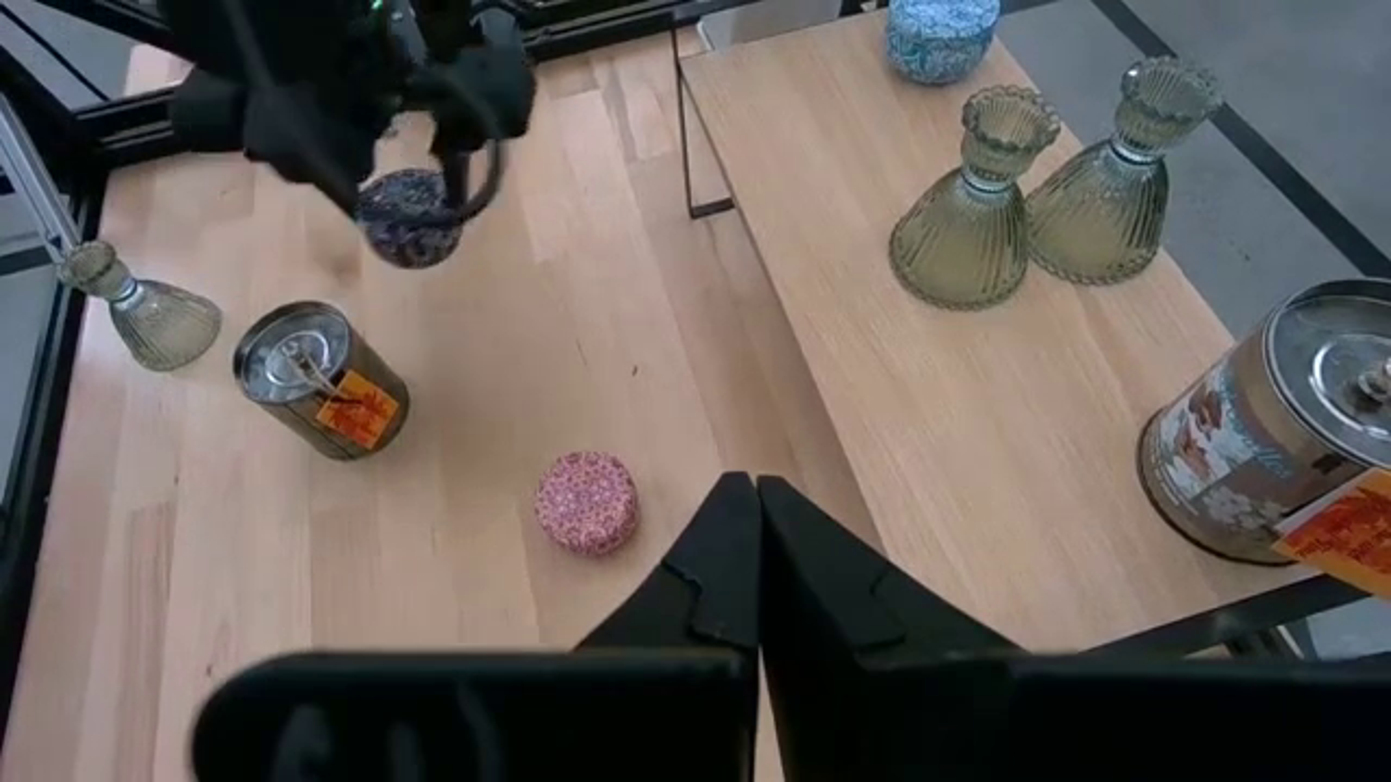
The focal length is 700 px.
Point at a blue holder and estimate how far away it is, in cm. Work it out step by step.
Position in the image: (940, 35)
Endpoints: (887, 42), (990, 42)
Size in the image = 990 − 887 = 103 px
True size ≈ 5.6 cm
Distance from the camera = focal length × true size / size in the image = 700 × 5.6 / 103 = 38.1 cm
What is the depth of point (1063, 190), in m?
0.333
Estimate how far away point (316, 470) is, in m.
0.497
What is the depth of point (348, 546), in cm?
46.8
